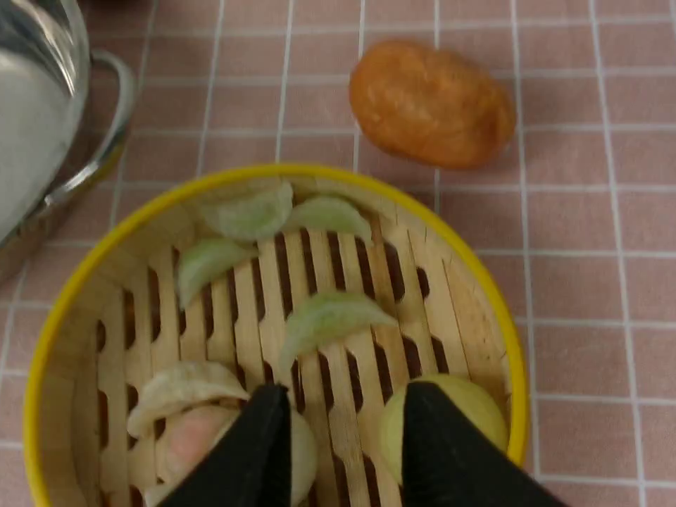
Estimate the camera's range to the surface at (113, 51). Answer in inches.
The camera is 16.9 in from the surface at (113, 51).
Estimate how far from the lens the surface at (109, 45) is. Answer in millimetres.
Depth: 433 mm.
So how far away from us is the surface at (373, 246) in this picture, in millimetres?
That's 333 mm.
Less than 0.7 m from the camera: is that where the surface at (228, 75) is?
Yes
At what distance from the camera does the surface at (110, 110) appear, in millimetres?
It's 411 mm away.
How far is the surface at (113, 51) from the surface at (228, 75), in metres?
About 0.085 m apart.
